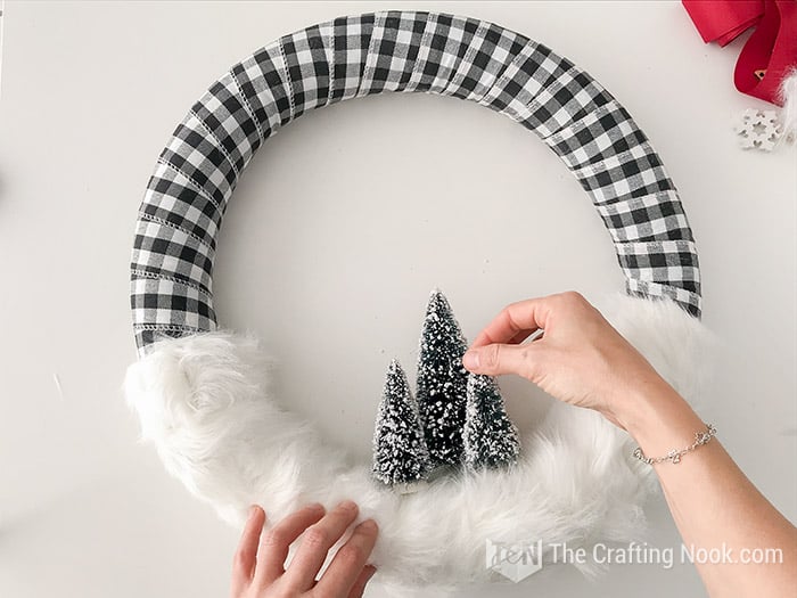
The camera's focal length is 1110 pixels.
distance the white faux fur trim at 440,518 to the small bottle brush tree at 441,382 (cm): 8.7
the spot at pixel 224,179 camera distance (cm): 74.2
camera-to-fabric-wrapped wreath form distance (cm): 71.1
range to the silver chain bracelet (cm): 61.7
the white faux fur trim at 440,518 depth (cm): 69.3
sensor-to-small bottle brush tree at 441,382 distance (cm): 71.6
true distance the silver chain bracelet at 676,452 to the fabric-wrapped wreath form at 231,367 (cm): 28.2
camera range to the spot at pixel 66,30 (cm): 78.3
